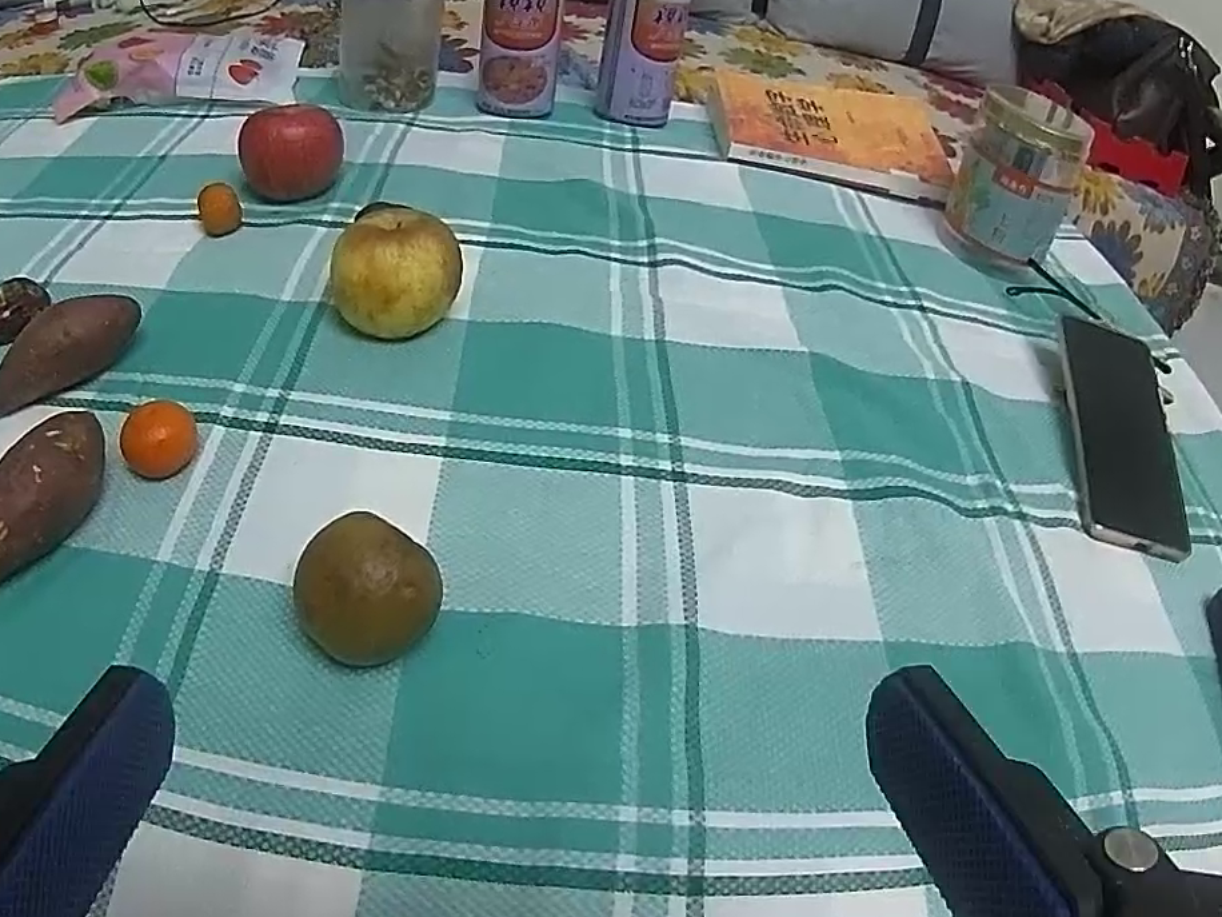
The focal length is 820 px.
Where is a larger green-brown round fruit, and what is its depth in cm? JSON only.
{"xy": [366, 579], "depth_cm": 24.7}
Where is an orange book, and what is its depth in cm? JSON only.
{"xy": [870, 140], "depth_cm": 62.3}
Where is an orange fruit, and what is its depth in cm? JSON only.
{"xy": [158, 435], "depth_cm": 31.1}
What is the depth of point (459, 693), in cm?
26.5
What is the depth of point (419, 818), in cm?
23.0
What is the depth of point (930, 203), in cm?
60.4
